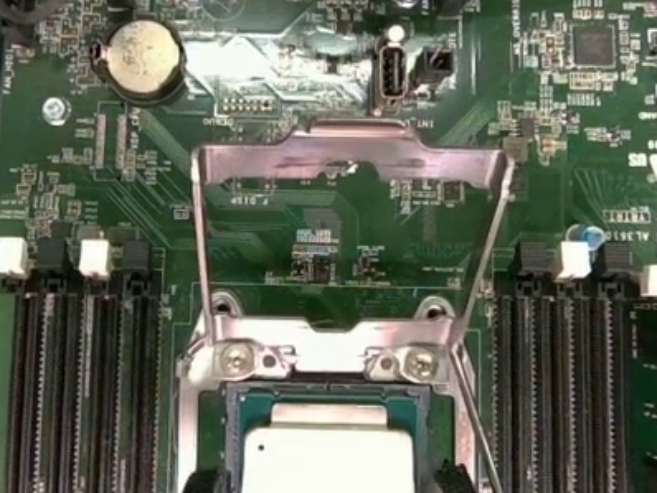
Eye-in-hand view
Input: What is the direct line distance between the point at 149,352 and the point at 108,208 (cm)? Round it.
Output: around 4 centimeters
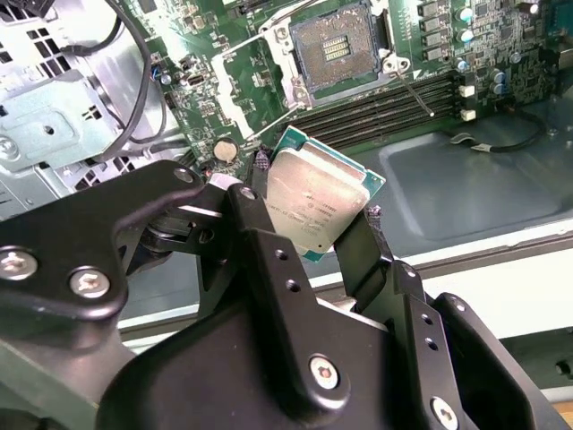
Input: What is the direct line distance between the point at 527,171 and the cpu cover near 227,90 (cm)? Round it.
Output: around 21 centimeters
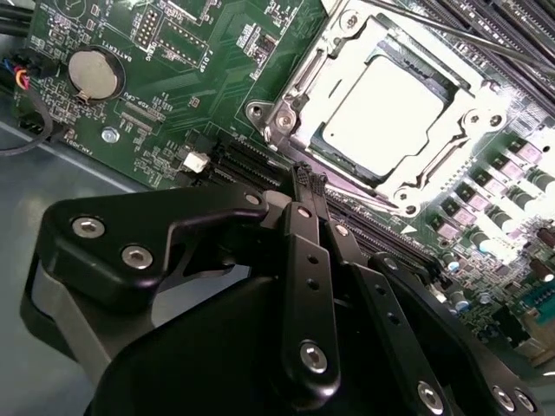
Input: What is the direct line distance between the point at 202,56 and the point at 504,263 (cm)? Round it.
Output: around 20 centimeters
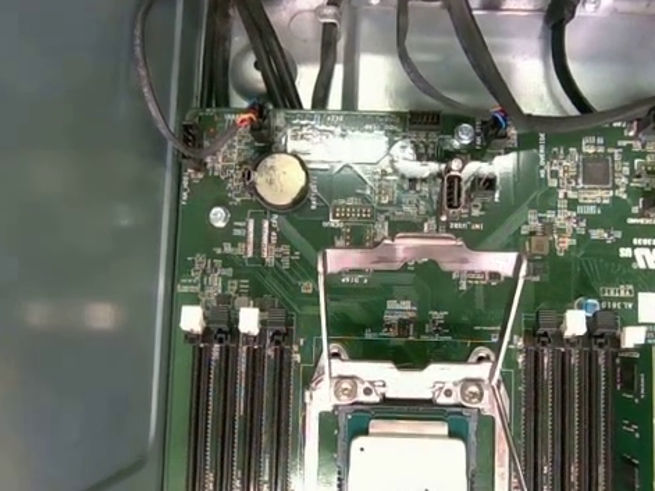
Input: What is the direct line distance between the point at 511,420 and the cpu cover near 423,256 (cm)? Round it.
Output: around 8 centimeters
